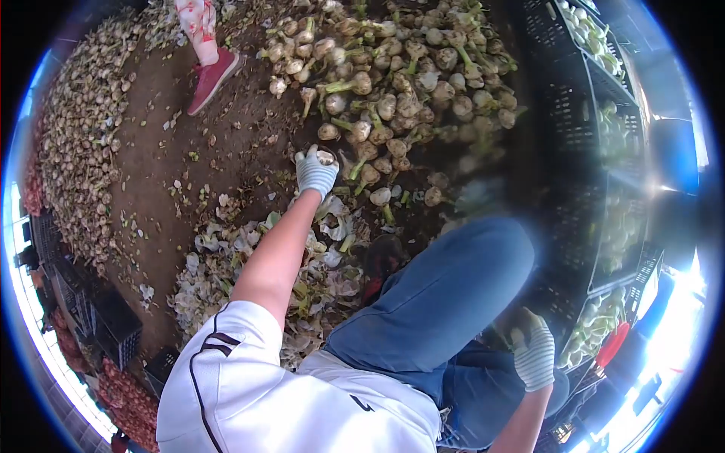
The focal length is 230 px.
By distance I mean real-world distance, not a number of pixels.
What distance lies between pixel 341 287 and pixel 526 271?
45.9 centimetres

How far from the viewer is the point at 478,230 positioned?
321 mm

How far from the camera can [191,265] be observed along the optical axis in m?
0.64

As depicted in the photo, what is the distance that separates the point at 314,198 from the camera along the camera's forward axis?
45.9 centimetres

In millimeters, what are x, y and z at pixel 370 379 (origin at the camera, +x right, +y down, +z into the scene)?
(16, 252, 318)

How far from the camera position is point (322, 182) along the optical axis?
0.49 m

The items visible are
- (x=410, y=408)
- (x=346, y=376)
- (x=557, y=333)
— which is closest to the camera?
(x=410, y=408)

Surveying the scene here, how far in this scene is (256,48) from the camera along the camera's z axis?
541mm

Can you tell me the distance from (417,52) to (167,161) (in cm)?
88.9

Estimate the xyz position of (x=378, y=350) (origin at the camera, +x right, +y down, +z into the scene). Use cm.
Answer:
(2.9, 20.4, 33.5)

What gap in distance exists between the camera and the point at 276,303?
0.972 ft

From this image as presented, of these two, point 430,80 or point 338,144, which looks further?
point 338,144

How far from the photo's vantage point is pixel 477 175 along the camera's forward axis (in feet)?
1.91

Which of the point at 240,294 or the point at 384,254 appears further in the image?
the point at 384,254

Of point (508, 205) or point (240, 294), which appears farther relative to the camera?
point (508, 205)

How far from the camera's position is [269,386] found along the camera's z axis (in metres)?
0.16

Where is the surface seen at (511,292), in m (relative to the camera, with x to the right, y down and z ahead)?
(0.242, 0.110, 0.306)

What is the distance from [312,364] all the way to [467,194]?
1.841ft

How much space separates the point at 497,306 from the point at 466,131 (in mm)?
458

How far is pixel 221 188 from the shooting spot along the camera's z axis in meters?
0.63

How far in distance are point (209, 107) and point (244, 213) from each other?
15.35 inches

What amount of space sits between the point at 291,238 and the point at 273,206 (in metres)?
0.31

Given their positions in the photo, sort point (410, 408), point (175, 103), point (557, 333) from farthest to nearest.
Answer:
point (175, 103) > point (557, 333) > point (410, 408)
